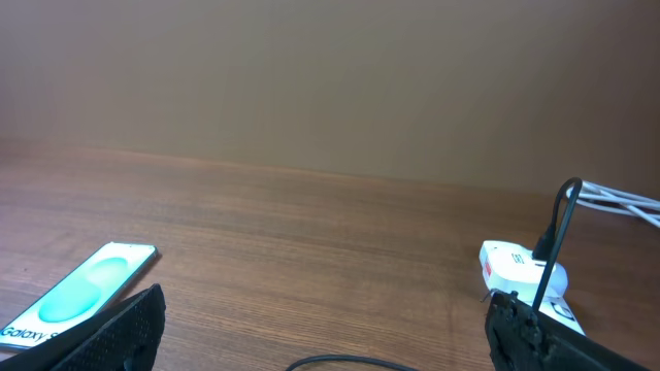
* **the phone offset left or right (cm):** 24 left
